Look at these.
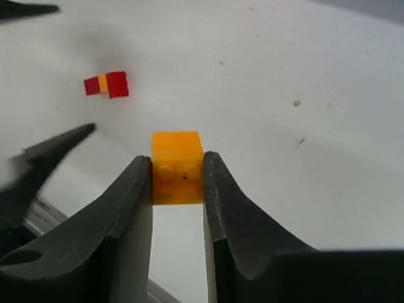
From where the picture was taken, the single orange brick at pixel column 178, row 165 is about 5.6 inches away.
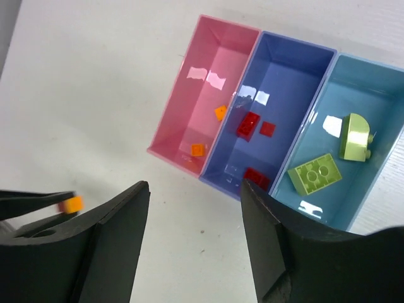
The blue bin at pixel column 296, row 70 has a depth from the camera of 11.8 inches.
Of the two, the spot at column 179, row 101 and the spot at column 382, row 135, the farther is the spot at column 179, row 101.
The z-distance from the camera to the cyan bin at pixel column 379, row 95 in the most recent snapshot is 10.5 inches.
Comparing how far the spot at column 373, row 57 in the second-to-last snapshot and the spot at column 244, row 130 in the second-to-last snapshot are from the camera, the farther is the spot at column 244, row 130 in the second-to-last snapshot.
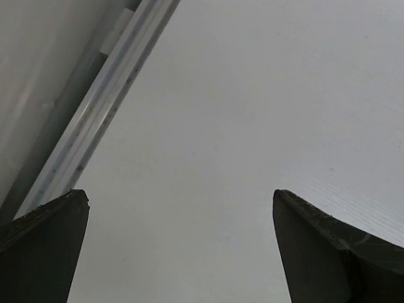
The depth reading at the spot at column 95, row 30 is 18.2 inches.
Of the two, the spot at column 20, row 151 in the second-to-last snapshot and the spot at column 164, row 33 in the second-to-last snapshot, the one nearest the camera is the spot at column 164, row 33 in the second-to-last snapshot.
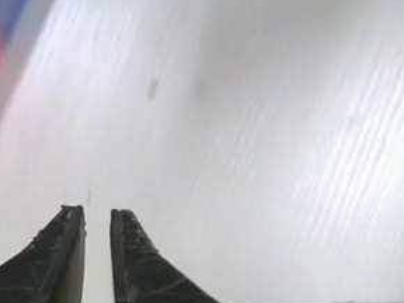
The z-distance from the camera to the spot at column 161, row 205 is 12.2 inches.
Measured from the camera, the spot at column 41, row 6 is 12.0 inches away.
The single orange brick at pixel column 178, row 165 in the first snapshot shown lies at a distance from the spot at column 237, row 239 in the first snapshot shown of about 2.5 inches.
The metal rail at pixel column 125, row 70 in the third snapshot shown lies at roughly 17.3 inches from the camera.
